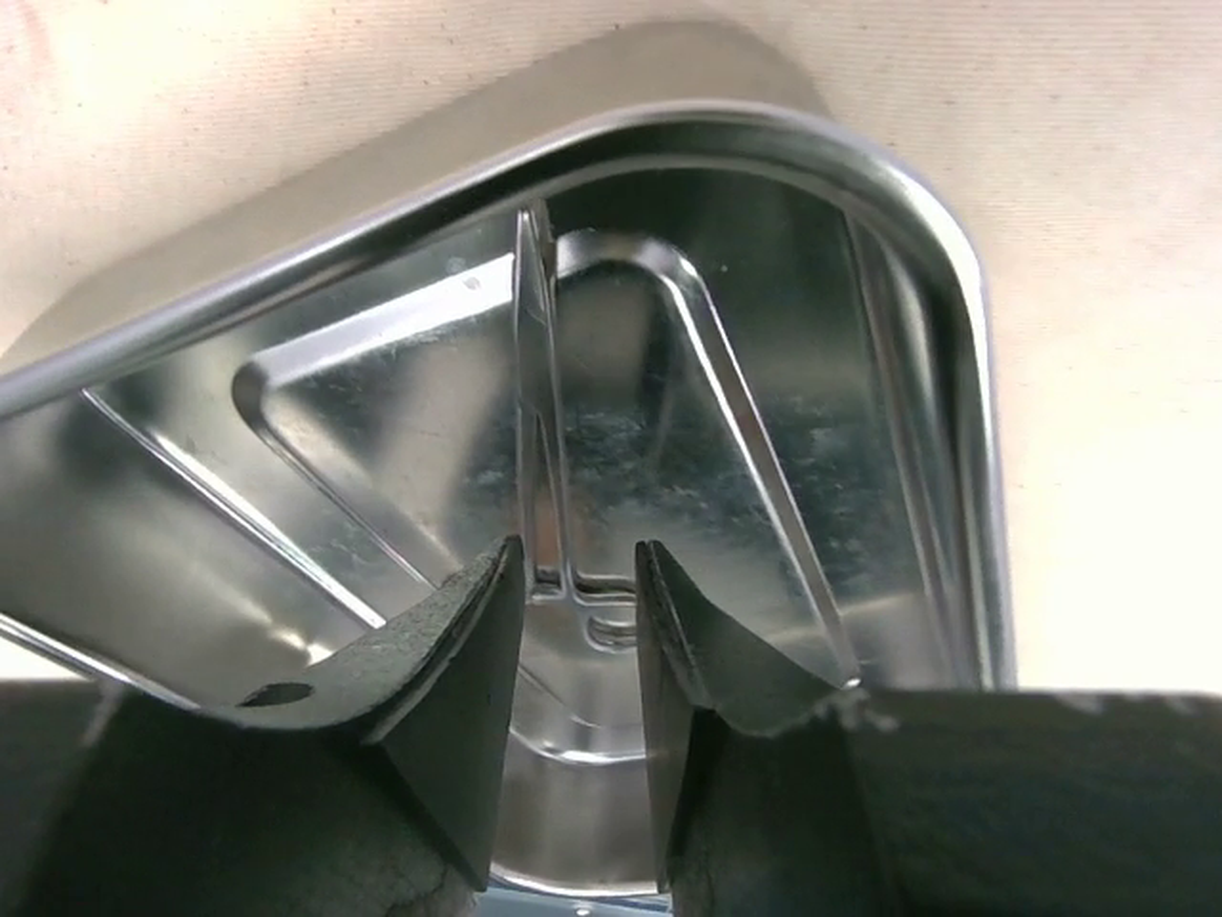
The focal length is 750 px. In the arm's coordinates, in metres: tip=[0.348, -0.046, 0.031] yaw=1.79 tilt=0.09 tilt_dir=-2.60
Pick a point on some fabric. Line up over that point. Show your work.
Fabric: at (1062, 123)
Spot straight below the gripper: (586, 493)
Offset right in the image ≈ 0.066 m
Offset up in the image ≈ 0.081 m
Image right, in the arm's axes = (cos(yaw), sin(yaw)) = (cos(1.79), sin(1.79)) = (-0.217, 0.976)
Image up, in the arm's axes = (-sin(yaw), cos(yaw)) = (-0.976, -0.217)
Move = offset right × image right + offset up × image up = 0.066 × (-0.217, 0.976) + 0.081 × (-0.976, -0.217) = (-0.093, 0.047) m
Target = tip + move = (0.348, -0.046) + (-0.093, 0.047) = (0.255, 0.001) m
Length of the move = √((-0.093)² + 0.047²) = 0.104 m
Lined up already (within 0.02 m)? 0.104 ≥ 0.02, so no
